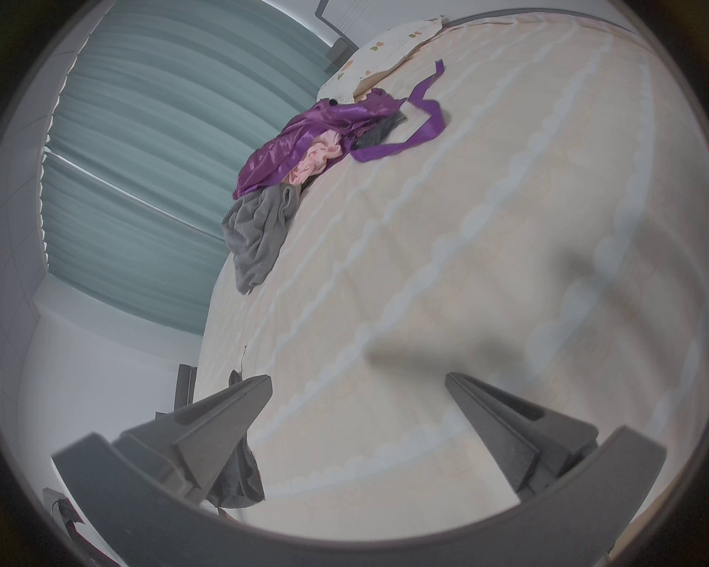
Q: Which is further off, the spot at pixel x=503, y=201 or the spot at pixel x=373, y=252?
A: the spot at pixel x=373, y=252
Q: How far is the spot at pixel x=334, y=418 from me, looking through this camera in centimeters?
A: 13.1 cm
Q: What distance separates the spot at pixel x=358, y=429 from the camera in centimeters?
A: 11.3 cm
